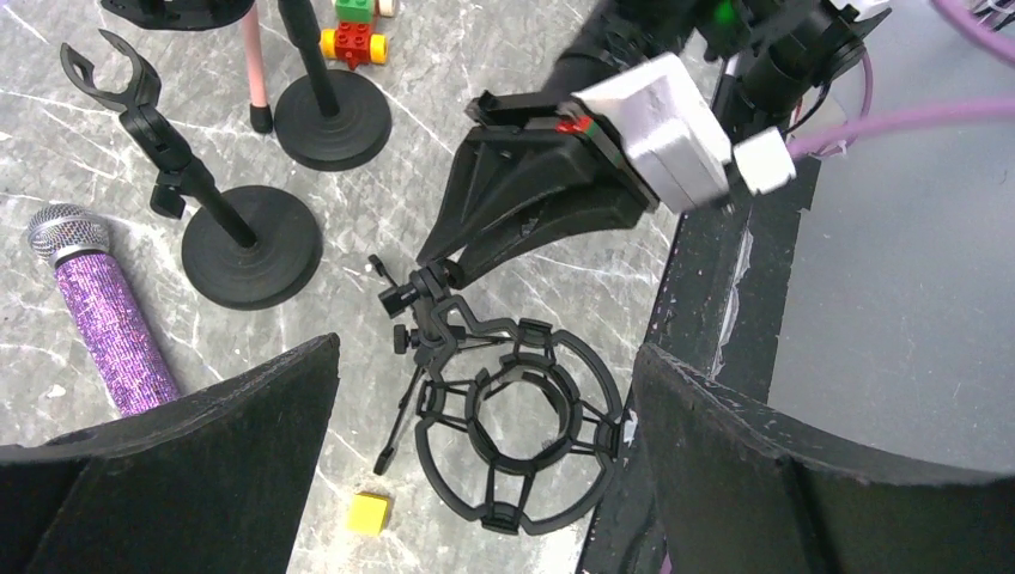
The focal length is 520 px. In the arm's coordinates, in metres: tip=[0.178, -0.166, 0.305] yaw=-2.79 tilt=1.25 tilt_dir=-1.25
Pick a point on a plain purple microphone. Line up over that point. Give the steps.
Plain purple microphone: at (68, 232)
Going straight down, the gripper lands at: (469, 436)
Error right in the image ≈ -0.320 m
Error up in the image ≈ 0.143 m
Image right, in the arm's axes = (cos(yaw), sin(yaw)) = (cos(-2.79), sin(-2.79)) = (-0.939, -0.344)
Image up, in the arm's axes = (-sin(yaw), cos(yaw)) = (0.344, -0.939)
Move = error right * image right + error up * image up = -0.320 * (-0.939, -0.344) + 0.143 * (0.344, -0.939) = (0.350, -0.024) m
Goal = tip + move = (0.178, -0.166) + (0.350, -0.024) = (0.528, -0.190) m
Distance to move = sqrt(0.350^2 + (-0.024)^2) = 0.351 m
Lined up to begin with (within 0.02 m)? 0.351 >= 0.02, so no
